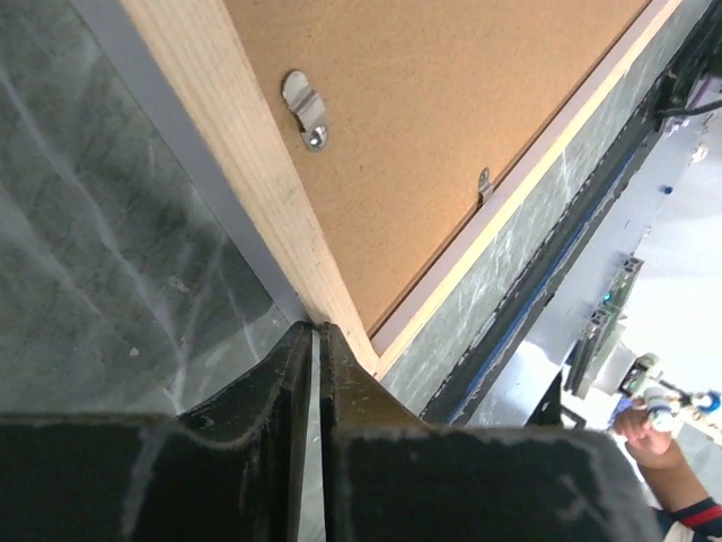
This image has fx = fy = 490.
1. Of pixel (135,256) and pixel (458,143), which sits deeper in the scene?
pixel (458,143)
2. Measure how far pixel (458,237) and pixel (481,40) are from each other.
~81 millimetres
3. Which object has the greater depth, pixel (632,235) or pixel (458,297)?
pixel (632,235)
